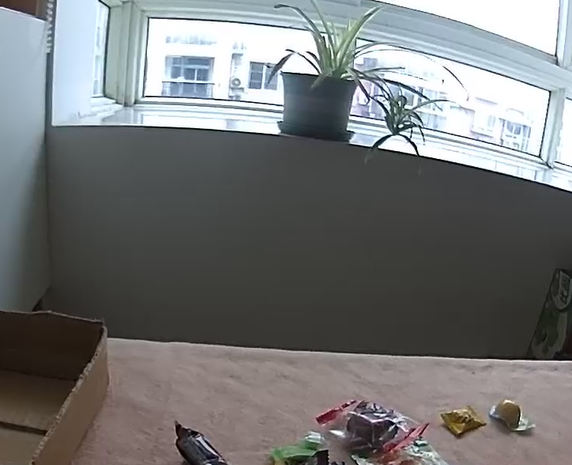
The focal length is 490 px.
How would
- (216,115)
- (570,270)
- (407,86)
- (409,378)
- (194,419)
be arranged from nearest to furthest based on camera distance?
(194,419), (409,378), (407,86), (570,270), (216,115)

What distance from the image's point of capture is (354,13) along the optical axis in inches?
60.33

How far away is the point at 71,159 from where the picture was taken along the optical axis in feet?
2.761

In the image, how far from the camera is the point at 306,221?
0.932 m

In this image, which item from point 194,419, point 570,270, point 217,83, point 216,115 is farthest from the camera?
point 217,83

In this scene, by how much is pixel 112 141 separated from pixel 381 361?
2.020 feet

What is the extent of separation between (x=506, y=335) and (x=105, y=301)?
92.1cm

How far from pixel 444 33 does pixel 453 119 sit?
321 millimetres

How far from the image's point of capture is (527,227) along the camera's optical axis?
99.6cm

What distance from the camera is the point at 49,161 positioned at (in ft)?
2.740

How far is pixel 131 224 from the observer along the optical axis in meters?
0.891

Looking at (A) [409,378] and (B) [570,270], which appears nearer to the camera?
(A) [409,378]

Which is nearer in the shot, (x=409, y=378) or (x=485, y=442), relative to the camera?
(x=485, y=442)

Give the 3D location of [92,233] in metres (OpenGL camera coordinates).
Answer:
(-0.370, 0.007, -0.885)

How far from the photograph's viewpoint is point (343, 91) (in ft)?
2.886

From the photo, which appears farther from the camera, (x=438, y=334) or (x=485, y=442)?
(x=438, y=334)

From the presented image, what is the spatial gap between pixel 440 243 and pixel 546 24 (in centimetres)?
132.6

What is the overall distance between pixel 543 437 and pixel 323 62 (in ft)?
2.362

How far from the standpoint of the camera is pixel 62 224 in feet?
2.865

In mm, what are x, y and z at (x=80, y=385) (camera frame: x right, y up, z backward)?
(-147, -106, -312)

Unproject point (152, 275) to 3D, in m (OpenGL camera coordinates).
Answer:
(-0.259, -0.081, -0.923)

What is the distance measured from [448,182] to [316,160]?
27.3 centimetres

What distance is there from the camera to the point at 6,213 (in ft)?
2.183
